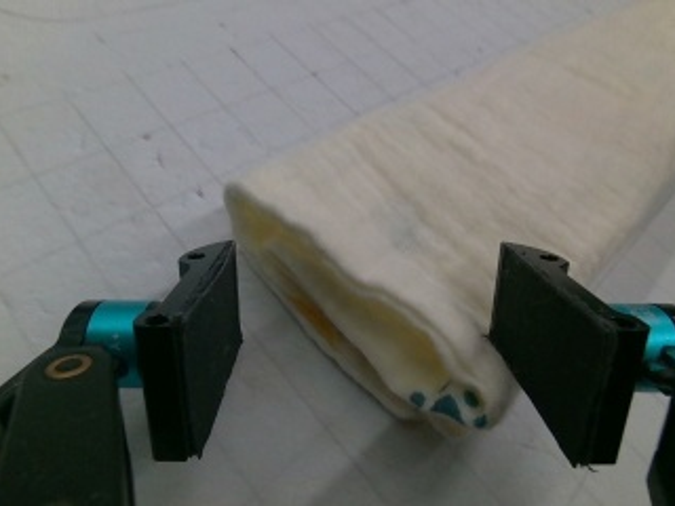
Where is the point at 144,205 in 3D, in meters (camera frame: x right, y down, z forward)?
(-0.052, -0.013, 0.121)

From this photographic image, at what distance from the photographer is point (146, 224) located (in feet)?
0.386

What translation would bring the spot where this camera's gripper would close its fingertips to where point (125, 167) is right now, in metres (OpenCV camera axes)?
(-0.065, -0.031, 0.012)

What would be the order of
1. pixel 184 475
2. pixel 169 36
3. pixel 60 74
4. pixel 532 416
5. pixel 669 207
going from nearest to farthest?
pixel 184 475 < pixel 532 416 < pixel 60 74 < pixel 169 36 < pixel 669 207

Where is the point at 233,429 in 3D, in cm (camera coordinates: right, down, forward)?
(-2.2, 3.8, 9.7)

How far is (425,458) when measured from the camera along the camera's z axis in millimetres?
105

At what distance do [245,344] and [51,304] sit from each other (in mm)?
44

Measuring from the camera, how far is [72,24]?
0.498ft

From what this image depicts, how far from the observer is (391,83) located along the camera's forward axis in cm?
18.0

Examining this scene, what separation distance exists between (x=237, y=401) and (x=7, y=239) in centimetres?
6.7

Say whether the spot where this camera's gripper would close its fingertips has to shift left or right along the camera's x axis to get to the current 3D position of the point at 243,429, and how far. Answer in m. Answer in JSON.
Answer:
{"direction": "left", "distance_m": 0.026}

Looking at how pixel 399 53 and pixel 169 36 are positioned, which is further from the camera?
pixel 399 53

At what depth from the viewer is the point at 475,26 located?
0.224 metres

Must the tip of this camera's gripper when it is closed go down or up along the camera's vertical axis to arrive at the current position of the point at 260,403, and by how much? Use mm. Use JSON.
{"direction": "down", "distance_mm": 26}

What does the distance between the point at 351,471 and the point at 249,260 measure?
0.172 ft

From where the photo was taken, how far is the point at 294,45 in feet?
0.582

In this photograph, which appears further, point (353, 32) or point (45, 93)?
point (353, 32)

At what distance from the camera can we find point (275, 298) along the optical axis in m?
0.109

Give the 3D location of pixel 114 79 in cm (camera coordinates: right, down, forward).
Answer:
(-7.1, -5.5, 14.3)

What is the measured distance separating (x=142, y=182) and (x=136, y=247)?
0.071ft

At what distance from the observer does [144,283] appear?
0.358ft

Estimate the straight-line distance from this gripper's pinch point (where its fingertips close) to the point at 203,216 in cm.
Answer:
4.7

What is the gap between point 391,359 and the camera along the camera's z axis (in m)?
0.091

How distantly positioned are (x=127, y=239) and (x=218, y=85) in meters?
0.068

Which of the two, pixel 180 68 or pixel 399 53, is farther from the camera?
pixel 399 53

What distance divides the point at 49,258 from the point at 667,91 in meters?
0.225

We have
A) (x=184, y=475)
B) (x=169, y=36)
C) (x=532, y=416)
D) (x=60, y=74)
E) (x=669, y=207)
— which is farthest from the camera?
(x=669, y=207)
